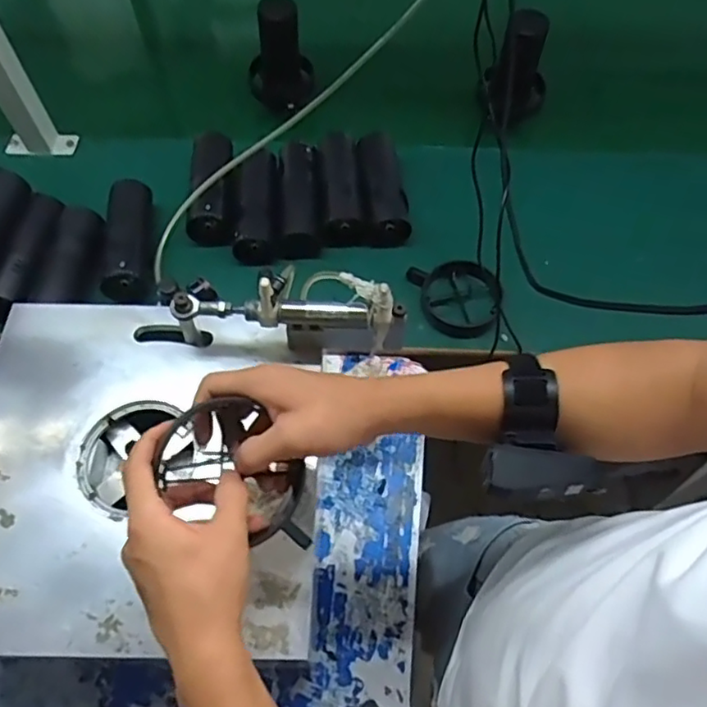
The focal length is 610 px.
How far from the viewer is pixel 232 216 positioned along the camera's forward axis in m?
0.768

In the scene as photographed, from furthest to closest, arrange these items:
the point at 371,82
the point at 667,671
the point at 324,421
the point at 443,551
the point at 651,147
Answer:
the point at 371,82 → the point at 651,147 → the point at 443,551 → the point at 324,421 → the point at 667,671

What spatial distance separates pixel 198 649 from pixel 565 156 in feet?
2.748

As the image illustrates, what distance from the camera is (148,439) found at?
0.397 metres

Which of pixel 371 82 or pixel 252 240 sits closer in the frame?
pixel 252 240

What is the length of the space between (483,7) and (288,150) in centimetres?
31.3

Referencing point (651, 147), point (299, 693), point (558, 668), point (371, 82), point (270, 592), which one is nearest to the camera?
point (558, 668)

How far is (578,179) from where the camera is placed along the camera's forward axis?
0.923 meters

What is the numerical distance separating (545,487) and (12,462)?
42.2cm

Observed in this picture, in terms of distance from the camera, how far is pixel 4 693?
1.876 feet

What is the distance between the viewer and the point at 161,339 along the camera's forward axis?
0.568 m

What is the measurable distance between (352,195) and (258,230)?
12.7 cm

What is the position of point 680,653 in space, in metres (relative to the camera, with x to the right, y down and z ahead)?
(0.132, 0.120, 0.250)

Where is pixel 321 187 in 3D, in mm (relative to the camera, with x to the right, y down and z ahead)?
(-41, -217, 786)

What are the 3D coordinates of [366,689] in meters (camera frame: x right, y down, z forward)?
(0.012, 0.309, 0.574)

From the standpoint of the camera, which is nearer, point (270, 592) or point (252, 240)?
point (270, 592)

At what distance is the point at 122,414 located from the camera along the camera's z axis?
0.541 m

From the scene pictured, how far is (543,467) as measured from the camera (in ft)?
1.276

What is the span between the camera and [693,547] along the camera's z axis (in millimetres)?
283

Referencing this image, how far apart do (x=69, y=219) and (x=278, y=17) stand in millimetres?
403

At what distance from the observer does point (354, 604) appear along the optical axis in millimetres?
610

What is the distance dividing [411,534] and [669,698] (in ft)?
1.305

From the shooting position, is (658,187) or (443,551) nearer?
(443,551)
